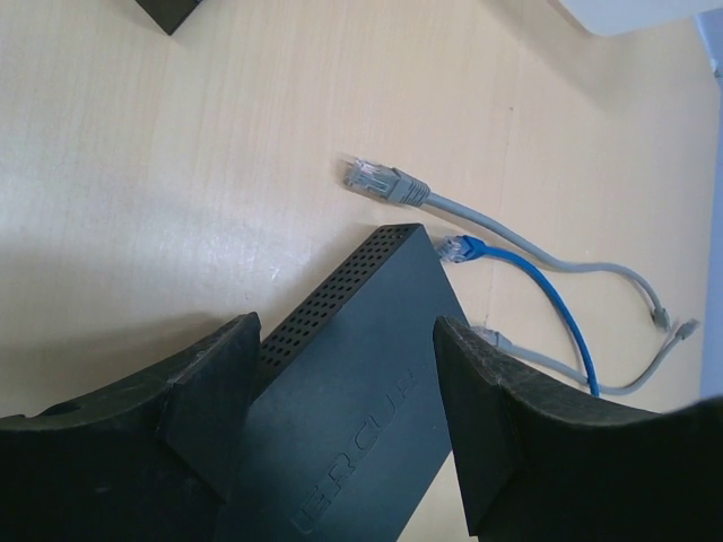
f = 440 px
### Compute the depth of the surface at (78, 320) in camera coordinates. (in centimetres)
12.7 centimetres

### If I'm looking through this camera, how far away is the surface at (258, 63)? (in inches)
6.4 inches

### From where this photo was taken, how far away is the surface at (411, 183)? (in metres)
0.200 metres

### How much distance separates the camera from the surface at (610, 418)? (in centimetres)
6.2 centimetres

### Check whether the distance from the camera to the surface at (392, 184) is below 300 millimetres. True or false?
true

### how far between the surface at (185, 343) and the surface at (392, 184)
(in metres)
0.107 metres

